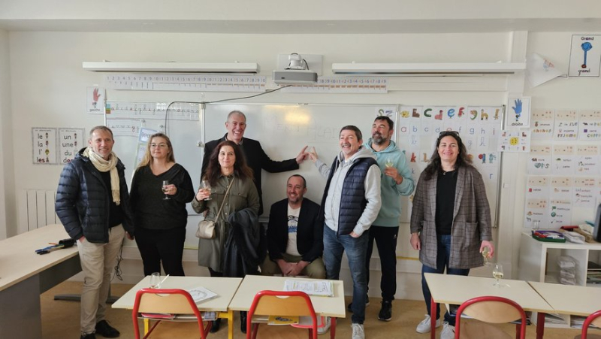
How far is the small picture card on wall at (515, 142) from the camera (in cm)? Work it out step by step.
Endpoints: (499, 140), (530, 140)
Actual size ≈ 29.9 cm
Size in the image = 530 - 499 = 31 px
Focal length ≈ 340 px
Distance from the camera = focal length · actual size / size in the image = 340 · 29.9 / 31 = 327.9 cm
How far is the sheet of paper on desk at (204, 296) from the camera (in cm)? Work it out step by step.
Endpoints: (193, 301), (215, 293)
Actual size ≈ 13.1 cm
Size in the image = √((215 - 193)² + (301 - 293)²) = 23 px
Distance from the camera = focal length · actual size / size in the image = 340 · 13.1 / 23 = 193.7 cm
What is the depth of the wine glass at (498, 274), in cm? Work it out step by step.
Endpoints: (495, 264), (499, 285)
Actual size ≈ 12.5 cm
Size in the image = √((499 - 495)² + (285 - 264)²) = 21 px
Distance from the camera = focal length · actual size / size in the image = 340 · 12.5 / 21 = 202.4 cm
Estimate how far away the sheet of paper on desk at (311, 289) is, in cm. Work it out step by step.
Endpoints: (283, 286), (333, 288)
Actual size ≈ 29.7 cm
Size in the image = √((333 - 283)² + (288 - 286)²) = 50 px
Distance from the camera = focal length · actual size / size in the image = 340 · 29.7 / 50 = 202.0 cm
